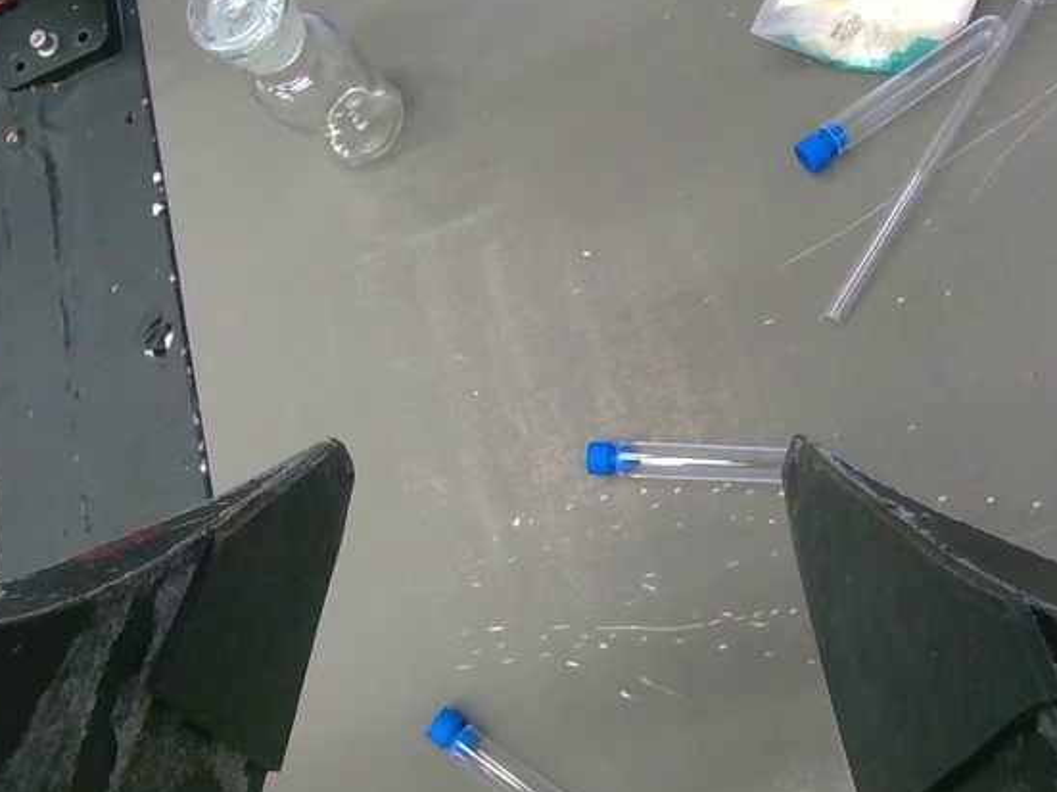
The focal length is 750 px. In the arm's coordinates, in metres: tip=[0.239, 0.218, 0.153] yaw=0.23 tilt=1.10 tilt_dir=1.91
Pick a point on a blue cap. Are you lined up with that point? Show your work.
Blue cap: pixel (825, 144)
Where the gripper would land, going straight down: (651, 493)
Error right in the picture: about 0.070 m
Error up in the picture: about 0.128 m
Picture right, in the arm's axes = (cos(yaw), sin(yaw)) = (cos(0.23), sin(0.23)) = (0.974, 0.228)
Picture up, in the arm's axes = (-sin(yaw), cos(yaw)) = (-0.228, 0.974)
Move = error right * picture right + error up * picture up = 0.070 * (0.974, 0.228) + 0.128 * (-0.228, 0.974) = (0.039, 0.141) m
Target = tip + move = (0.239, 0.218) + (0.039, 0.141) = (0.278, 0.359) m
Distance to move = sqrt(0.039^2 + 0.141^2) = 0.146 m
Lined up (within 0.02 m)? 0.146 >= 0.02, so no
